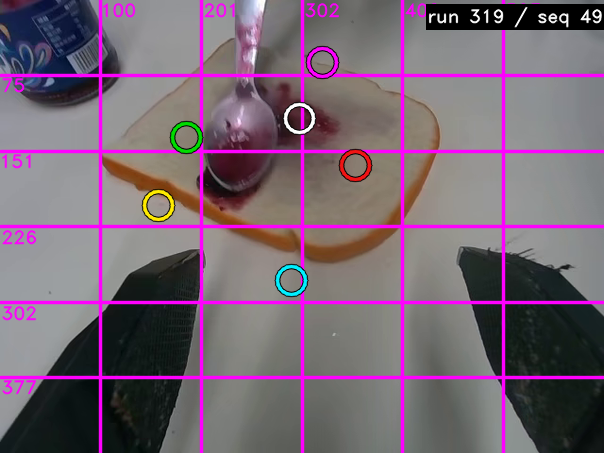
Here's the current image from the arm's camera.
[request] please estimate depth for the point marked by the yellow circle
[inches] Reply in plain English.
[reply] The camera is 6.8 inches from the point marked by the yellow circle.
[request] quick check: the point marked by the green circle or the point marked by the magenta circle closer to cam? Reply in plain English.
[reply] The point marked by the green circle, it seems.
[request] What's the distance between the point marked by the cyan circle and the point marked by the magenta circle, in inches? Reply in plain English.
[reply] Around 5.7 inches, point to point.
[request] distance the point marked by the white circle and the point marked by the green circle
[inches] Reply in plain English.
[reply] The distance is about 2.2 inches.
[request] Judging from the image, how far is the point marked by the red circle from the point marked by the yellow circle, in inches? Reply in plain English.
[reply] Estimated: 3.6 inches.
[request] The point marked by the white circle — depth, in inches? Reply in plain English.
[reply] 7.2 inches or so.
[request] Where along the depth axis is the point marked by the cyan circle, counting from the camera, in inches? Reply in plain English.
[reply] I'd say 5.8 inches.
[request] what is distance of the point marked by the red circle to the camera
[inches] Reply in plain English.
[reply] It's roughly 6.6 inches from the lens.
